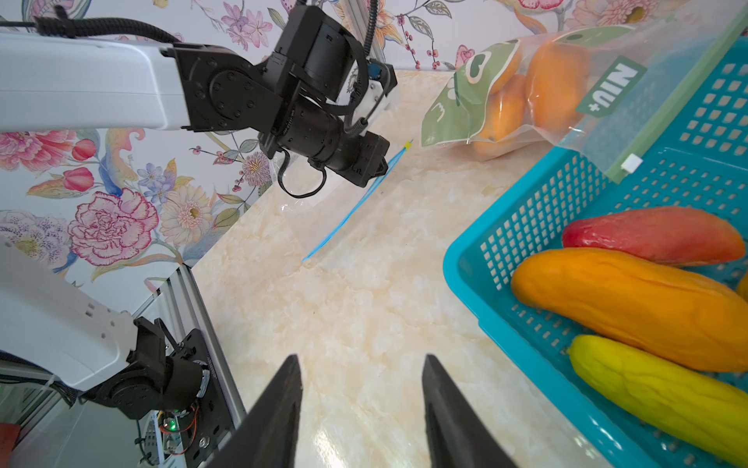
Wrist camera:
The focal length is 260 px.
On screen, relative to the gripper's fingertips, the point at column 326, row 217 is higher.
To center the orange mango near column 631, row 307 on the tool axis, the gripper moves 8in right and 2in down.
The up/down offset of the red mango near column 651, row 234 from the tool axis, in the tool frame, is 1in down.
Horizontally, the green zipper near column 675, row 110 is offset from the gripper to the right.
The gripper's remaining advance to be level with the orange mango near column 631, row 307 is 4in.
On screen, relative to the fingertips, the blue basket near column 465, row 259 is higher.
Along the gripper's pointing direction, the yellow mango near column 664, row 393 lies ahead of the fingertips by 2in.
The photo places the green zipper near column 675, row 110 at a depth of 8in.
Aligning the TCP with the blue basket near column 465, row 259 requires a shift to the right.
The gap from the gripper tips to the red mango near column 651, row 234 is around 12in.
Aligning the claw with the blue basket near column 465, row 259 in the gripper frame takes 4in right and 2in down.
